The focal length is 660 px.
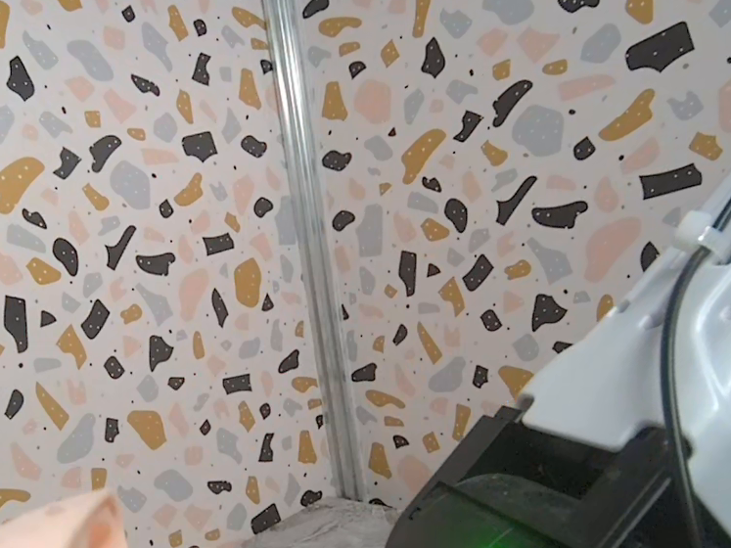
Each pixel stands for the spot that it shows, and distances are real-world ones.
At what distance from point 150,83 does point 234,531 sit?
0.569 meters

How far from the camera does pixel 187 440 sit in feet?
2.709

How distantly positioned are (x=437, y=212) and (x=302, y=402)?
320mm

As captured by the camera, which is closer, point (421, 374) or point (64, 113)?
point (64, 113)

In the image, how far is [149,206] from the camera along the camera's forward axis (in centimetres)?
81.6

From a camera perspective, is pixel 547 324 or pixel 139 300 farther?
pixel 547 324

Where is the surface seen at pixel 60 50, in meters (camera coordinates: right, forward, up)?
(-0.349, 0.739, 0.238)

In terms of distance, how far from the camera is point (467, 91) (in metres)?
0.906

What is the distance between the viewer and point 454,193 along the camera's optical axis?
925mm

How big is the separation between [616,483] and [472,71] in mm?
789

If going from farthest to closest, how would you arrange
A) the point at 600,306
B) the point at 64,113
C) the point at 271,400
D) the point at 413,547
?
the point at 271,400
the point at 600,306
the point at 64,113
the point at 413,547

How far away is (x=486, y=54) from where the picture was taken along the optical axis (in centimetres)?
89.0

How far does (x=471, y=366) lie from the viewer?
937 millimetres

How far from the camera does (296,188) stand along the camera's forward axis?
1019 mm

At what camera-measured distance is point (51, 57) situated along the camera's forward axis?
73.0 cm

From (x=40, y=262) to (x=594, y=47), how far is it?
0.638 meters

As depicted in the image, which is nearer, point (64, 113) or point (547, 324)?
point (64, 113)

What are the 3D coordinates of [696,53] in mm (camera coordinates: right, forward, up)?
(303, 782, 189)

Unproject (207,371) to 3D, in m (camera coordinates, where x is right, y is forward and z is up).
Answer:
(-0.215, 0.867, -0.123)

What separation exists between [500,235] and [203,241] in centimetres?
37.6

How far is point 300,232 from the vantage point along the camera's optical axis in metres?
1.024

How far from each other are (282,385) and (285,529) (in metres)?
0.200

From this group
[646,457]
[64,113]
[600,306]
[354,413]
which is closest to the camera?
[646,457]
